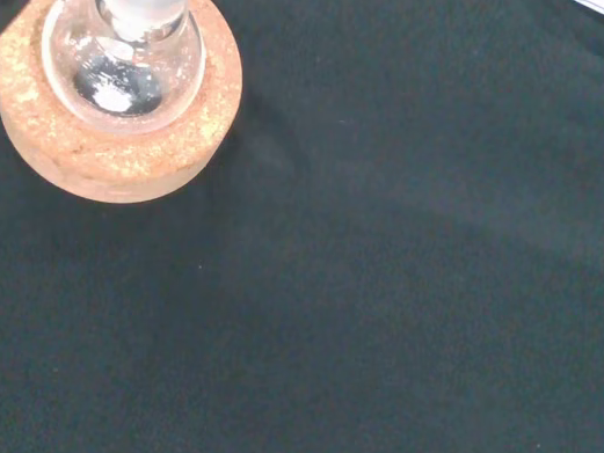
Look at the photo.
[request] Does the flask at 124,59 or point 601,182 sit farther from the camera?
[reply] point 601,182
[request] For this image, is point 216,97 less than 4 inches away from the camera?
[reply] no
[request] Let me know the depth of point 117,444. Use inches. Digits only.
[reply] 8.9
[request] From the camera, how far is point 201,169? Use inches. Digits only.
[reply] 10.1
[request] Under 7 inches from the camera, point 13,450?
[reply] no
